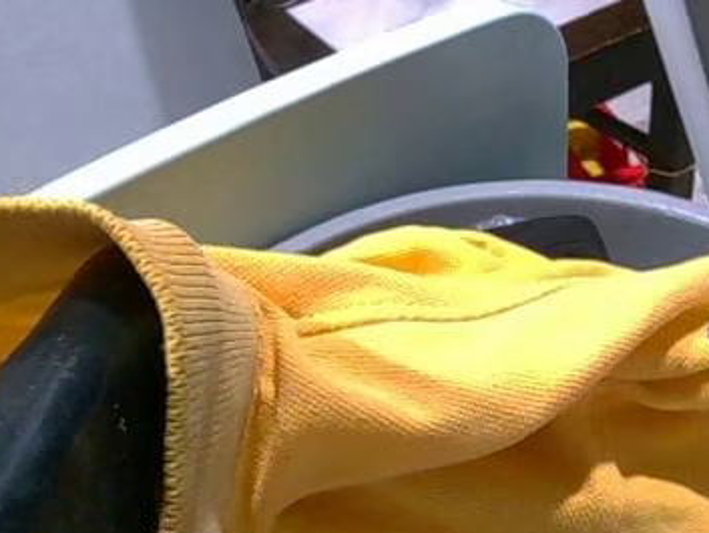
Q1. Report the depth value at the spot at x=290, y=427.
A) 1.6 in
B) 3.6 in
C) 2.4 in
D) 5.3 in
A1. B

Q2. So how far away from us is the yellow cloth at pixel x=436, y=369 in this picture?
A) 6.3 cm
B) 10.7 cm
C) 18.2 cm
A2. B

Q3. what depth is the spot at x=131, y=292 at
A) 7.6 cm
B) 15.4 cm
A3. A

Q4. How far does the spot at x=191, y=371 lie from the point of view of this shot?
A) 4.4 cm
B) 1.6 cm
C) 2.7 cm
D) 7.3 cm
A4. D

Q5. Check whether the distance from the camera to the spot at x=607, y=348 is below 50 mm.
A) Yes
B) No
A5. B

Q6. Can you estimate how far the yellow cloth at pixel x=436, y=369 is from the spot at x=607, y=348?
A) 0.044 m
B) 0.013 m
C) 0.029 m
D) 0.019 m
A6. C

